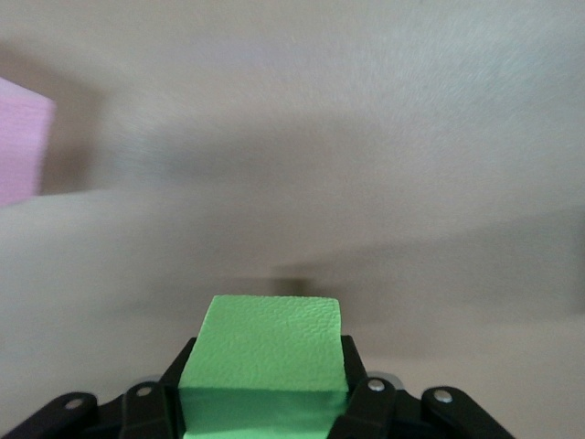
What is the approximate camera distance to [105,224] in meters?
0.213

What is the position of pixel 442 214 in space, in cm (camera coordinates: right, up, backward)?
(8.0, 0.4, -19.1)

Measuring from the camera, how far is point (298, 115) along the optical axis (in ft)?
0.605

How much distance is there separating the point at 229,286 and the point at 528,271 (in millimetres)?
171

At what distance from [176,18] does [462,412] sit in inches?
8.05

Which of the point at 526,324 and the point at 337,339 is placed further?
the point at 526,324

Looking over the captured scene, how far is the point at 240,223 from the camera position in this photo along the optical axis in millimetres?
204

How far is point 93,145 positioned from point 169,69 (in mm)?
63

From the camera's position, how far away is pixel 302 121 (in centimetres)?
18.5

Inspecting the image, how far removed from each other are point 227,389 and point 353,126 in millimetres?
135

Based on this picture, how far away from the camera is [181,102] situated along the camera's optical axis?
18.9 centimetres

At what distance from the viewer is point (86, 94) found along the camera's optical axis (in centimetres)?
19.2

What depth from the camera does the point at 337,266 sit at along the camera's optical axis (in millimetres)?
205

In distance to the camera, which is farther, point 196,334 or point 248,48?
point 196,334

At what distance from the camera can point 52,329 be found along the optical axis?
0.784 feet

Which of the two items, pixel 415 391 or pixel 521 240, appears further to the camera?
pixel 415 391

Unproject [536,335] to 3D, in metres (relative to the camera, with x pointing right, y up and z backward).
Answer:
(0.141, -0.067, -0.205)
